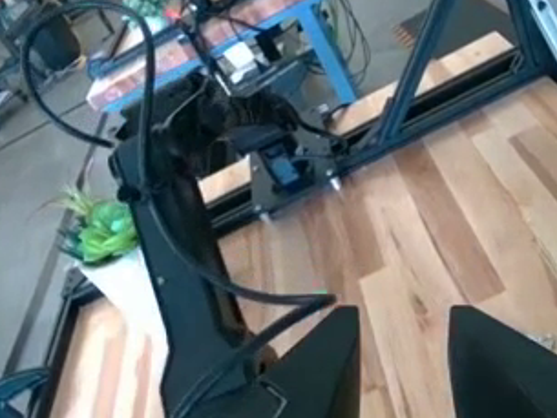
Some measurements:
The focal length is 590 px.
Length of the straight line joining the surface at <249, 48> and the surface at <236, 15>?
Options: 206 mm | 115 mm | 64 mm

115 mm

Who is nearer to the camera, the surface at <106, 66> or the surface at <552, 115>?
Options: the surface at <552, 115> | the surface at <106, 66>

the surface at <552, 115>

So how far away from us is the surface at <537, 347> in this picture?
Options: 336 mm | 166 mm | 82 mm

82 mm

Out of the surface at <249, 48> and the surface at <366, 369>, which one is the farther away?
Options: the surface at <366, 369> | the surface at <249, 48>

the surface at <249, 48>

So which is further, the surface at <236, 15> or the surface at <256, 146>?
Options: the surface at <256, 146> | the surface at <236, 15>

the surface at <236, 15>

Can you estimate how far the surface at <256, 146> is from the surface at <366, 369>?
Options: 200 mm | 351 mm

351 mm

